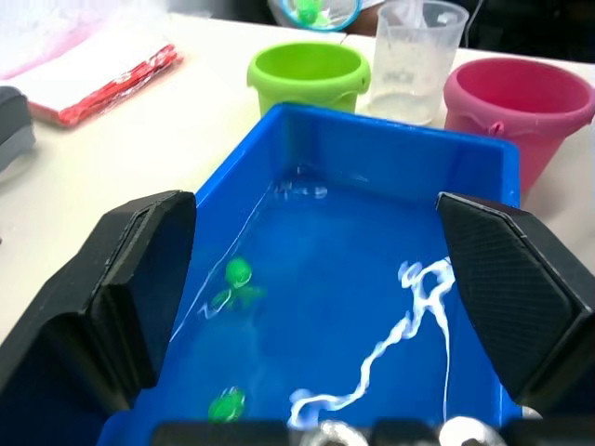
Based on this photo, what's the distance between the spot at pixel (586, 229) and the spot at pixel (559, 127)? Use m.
0.097

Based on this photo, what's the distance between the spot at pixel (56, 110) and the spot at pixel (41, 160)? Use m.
0.071

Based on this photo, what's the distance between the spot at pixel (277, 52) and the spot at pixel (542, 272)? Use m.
0.358

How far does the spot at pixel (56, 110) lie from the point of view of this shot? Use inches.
17.5

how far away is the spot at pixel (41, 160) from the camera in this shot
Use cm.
41.7

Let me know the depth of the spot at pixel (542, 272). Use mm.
62

